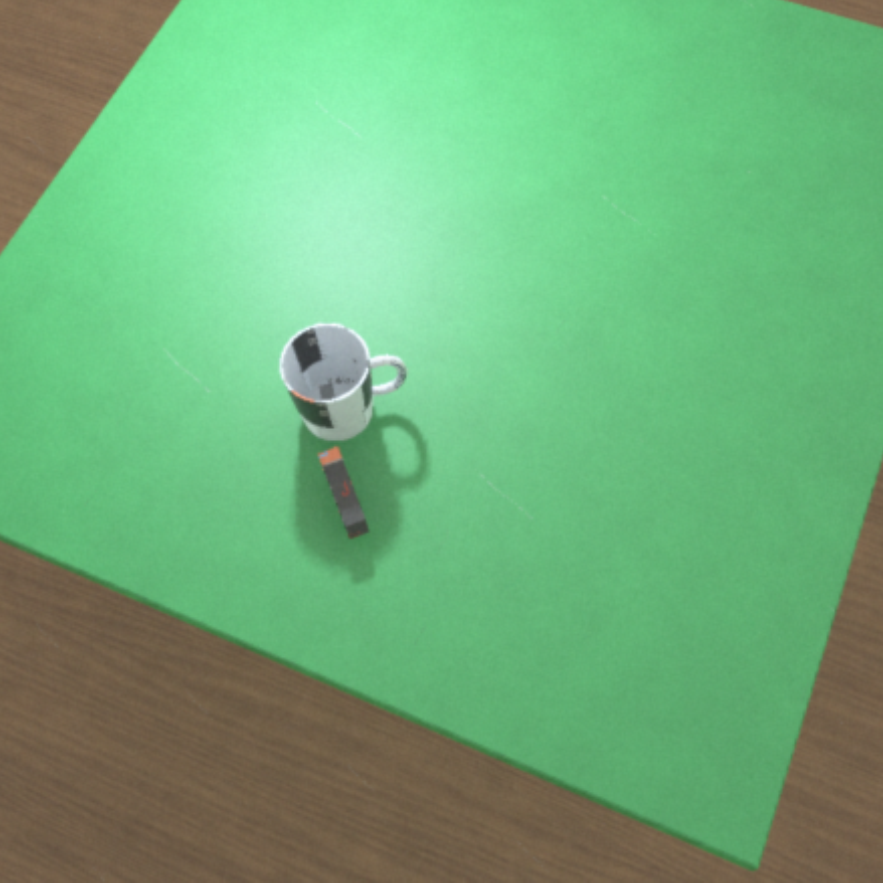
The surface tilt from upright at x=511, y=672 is 90°.
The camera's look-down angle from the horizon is 65°.
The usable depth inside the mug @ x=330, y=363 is 9.9 centimetres.
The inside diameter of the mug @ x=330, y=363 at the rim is 8.3 centimetres.
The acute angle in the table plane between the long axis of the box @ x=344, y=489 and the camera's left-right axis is 69°.
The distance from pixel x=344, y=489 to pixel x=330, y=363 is 14.6 centimetres.
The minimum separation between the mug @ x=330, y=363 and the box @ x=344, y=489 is 1.9 centimetres.
